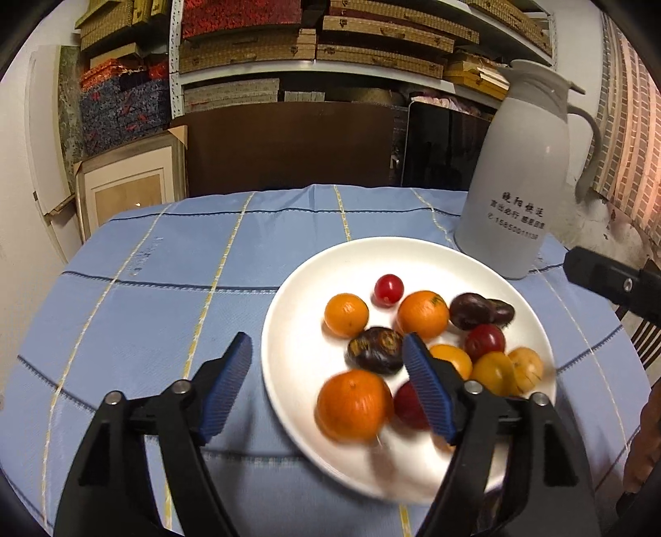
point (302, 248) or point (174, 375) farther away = point (302, 248)
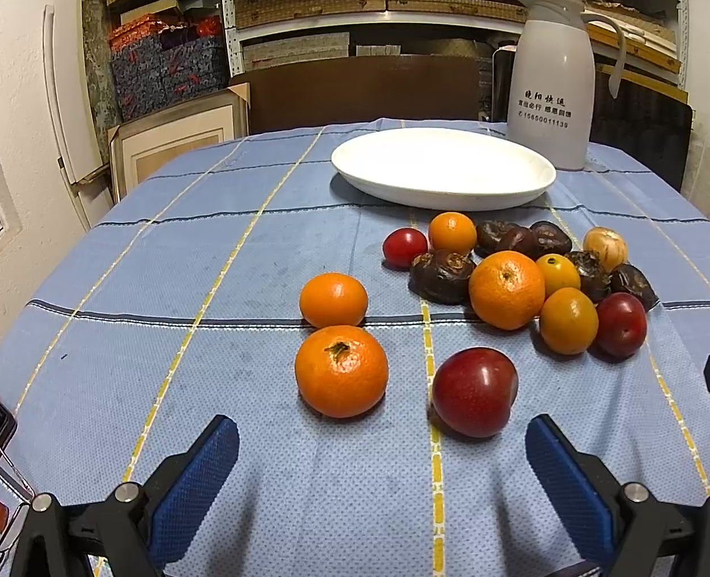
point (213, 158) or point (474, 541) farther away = point (213, 158)
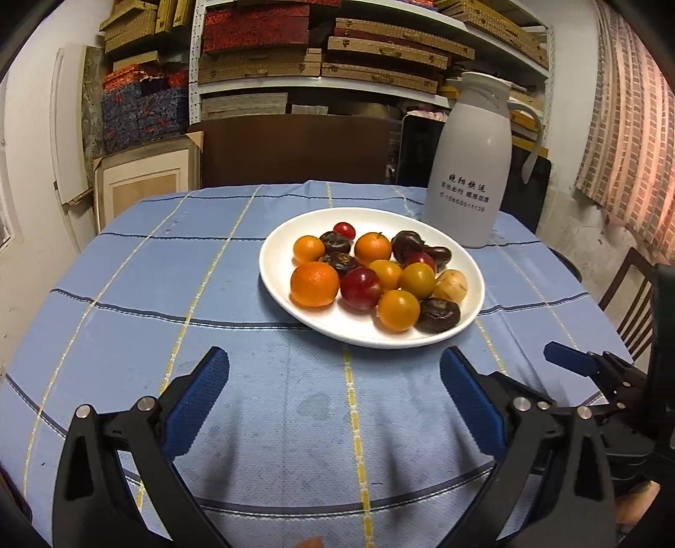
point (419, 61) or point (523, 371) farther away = point (419, 61)
